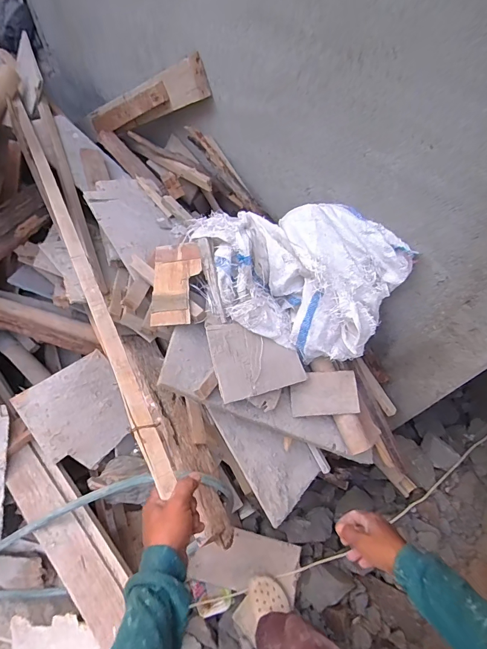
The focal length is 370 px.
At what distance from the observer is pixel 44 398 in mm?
915

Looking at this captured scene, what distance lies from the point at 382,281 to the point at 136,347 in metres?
0.655

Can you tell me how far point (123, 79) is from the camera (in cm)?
124.4

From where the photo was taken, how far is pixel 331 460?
128.5cm

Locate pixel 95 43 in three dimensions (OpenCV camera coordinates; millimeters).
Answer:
(-503, -955, 1243)

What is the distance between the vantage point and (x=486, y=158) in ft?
1.905

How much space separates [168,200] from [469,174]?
0.720 m

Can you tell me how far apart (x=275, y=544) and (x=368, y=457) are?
454 mm

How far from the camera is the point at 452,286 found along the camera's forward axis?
737 mm

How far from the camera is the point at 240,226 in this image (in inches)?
30.63

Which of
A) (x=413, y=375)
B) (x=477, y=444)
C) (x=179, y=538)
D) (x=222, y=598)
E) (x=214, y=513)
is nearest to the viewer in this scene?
(x=179, y=538)

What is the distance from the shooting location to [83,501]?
0.802 metres

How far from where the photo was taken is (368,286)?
79.0cm

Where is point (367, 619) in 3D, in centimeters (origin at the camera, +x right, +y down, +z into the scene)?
(35.7, 84.8, 105.1)

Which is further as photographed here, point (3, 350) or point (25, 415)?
point (3, 350)

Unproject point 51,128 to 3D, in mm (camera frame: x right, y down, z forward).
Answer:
(-585, -598, 1114)

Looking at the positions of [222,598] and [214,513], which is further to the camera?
[222,598]

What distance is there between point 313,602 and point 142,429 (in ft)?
3.078

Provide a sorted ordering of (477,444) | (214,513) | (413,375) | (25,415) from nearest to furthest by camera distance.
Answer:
1. (214,513)
2. (25,415)
3. (413,375)
4. (477,444)

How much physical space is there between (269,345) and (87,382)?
48.6 cm

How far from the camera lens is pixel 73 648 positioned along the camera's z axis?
95.2 centimetres

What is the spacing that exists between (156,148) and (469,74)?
86.9 cm

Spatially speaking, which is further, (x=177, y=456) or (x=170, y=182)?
(x=170, y=182)
